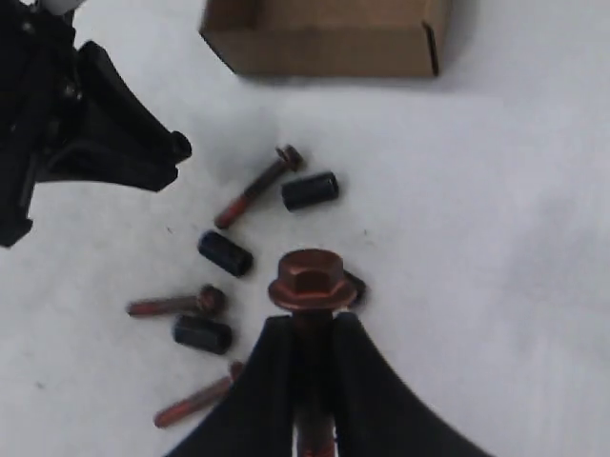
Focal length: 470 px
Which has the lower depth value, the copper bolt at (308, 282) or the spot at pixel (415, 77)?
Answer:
The copper bolt at (308, 282)
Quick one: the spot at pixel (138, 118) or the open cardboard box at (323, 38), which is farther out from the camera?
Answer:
The open cardboard box at (323, 38)
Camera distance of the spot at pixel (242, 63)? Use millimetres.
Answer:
About 329 mm
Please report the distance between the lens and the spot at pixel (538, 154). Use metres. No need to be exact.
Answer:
About 0.26 m
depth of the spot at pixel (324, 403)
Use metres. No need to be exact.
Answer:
About 0.10 m
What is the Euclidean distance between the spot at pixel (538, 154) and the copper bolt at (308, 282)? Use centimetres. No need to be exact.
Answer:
About 22 cm
